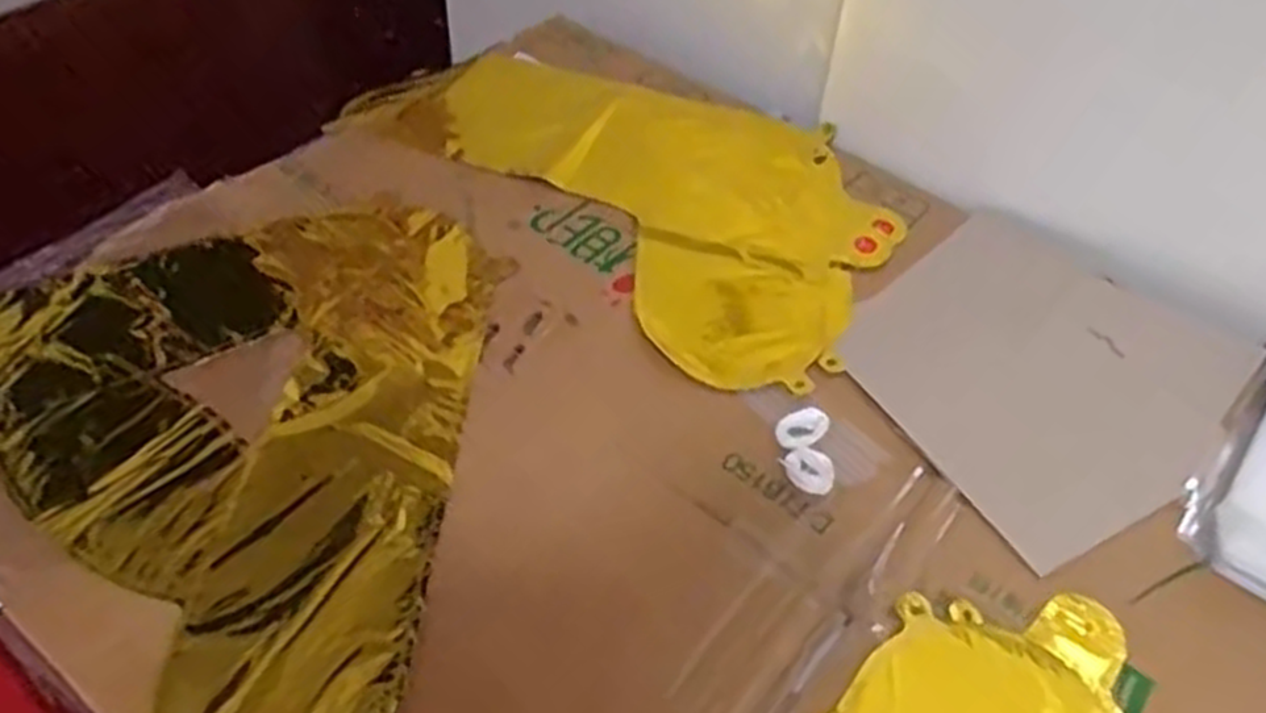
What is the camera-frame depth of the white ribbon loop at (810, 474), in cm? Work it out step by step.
Edge pixels: (783, 469), (834, 469)
Real size across the line of sight ≈ 2.6 cm
Size in the image = 834 - 783 = 51 px
Focal length ≈ 1000 px
Distance from the camera = focal length · real size / size in the image = 1000 · 2.6 / 51 = 51.0 cm
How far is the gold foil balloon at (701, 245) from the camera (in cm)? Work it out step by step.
Edge pixels: (416, 80), (841, 370)
Real size across the line of sight ≈ 35.2 cm
Size in the image = √((841 - 416)² + (370 - 80)²) = 515 px
Distance from the camera = focal length · real size / size in the image = 1000 · 35.2 / 515 = 68.3 cm
